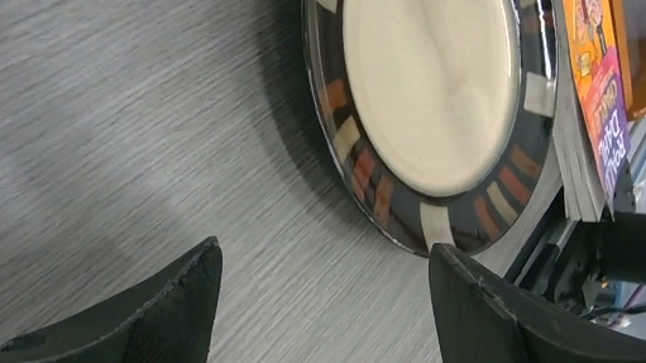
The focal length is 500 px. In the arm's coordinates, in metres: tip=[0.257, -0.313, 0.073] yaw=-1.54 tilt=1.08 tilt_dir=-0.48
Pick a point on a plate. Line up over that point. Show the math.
Plate: pixel (430, 23)
Going straight down, the gripper lands at: (222, 236)
Gap right in the image ≈ 0.118 m
Gap up in the image ≈ 0.107 m
Image right, in the arm's axes = (cos(yaw), sin(yaw)) = (cos(-1.54), sin(-1.54)) = (0.031, -1.000)
Image up, in the arm's axes = (-sin(yaw), cos(yaw)) = (1.000, 0.031)
Move = gap right · image right + gap up · image up = 0.118 · (0.031, -1.000) + 0.107 · (1.000, 0.031) = (0.111, -0.115) m
Target = tip + move = (0.257, -0.313) + (0.111, -0.115) = (0.368, -0.428) m
Distance to move = √(0.111² + (-0.115)²) = 0.160 m
Lined up before moving (within 0.02 m)? 0.160 ≥ 0.02, so no
